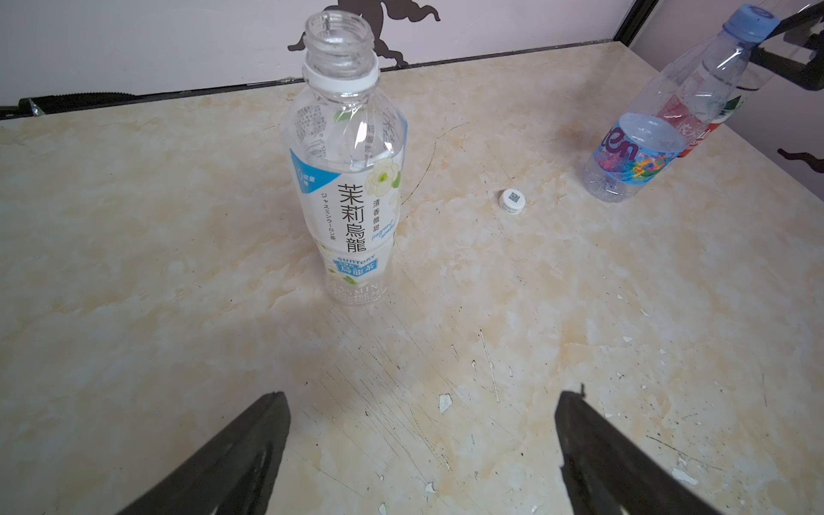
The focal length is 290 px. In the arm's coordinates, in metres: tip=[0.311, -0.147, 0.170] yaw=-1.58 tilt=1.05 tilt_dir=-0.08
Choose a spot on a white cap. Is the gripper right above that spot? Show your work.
White cap: pixel (510, 201)
Where the gripper would land: (392, 431)
Offset right in the picture ≈ 0.132 m
Offset up in the picture ≈ 0.222 m
Picture right, in the arm's axes = (cos(yaw), sin(yaw)) = (cos(-1.58), sin(-1.58)) = (-0.009, -1.000)
Picture up, in the arm's axes = (-sin(yaw), cos(yaw)) = (1.000, -0.009)
Move = offset right * picture right + offset up * picture up = 0.132 * (-0.009, -1.000) + 0.222 * (1.000, -0.009) = (0.221, -0.134) m
New position = tip + move = (0.311, -0.147) + (0.221, -0.134) = (0.532, -0.281) m
Distance to move = sqrt(0.221^2 + (-0.134)^2) = 0.258 m
Lined up (within 0.02 m)? 0.258 >= 0.02, so no
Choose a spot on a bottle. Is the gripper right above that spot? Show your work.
Bottle: pixel (344, 125)
Where the gripper would land: (392, 431)
Offset right in the picture ≈ -0.034 m
Offset up in the picture ≈ 0.100 m
Picture right, in the arm's axes = (cos(yaw), sin(yaw)) = (cos(-1.58), sin(-1.58)) = (-0.009, -1.000)
Picture up, in the arm's axes = (-sin(yaw), cos(yaw)) = (1.000, -0.009)
Move = offset right * picture right + offset up * picture up = -0.034 * (-0.009, -1.000) + 0.100 * (1.000, -0.009) = (0.100, 0.033) m
New position = tip + move = (0.311, -0.147) + (0.100, 0.033) = (0.411, -0.114) m
Distance to move = sqrt(0.100^2 + 0.033^2) = 0.105 m
Lined up (within 0.02 m)? 0.105 >= 0.02, so no
